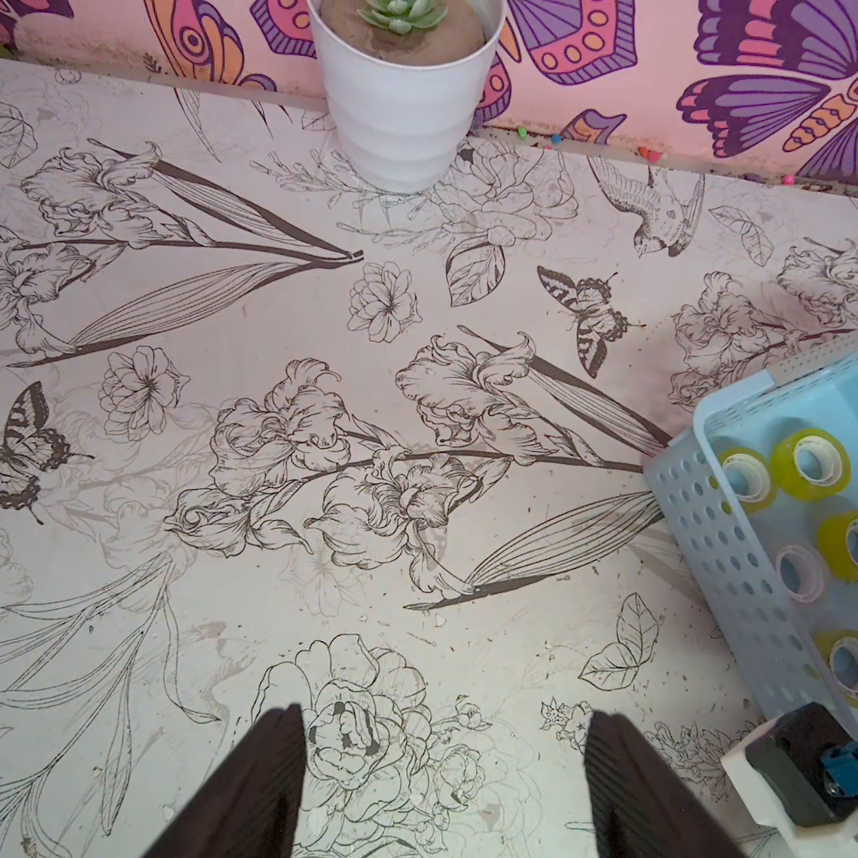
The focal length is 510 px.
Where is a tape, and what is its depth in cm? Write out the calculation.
Location: (811, 462)
Edge pixels: (773, 476), (846, 453)
Size in pixels = sqrt((846 - 773)^2 + (476 - 453)^2) = 77 px
Actual size ≈ 5.5 cm
Depth = focal length * actual size / size in pixels = 510 * 5.5 / 77 = 36.4 cm
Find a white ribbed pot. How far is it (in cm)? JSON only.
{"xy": [399, 109], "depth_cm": 33.6}
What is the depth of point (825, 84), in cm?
42.4
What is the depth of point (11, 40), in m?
0.44
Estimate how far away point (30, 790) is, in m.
0.28
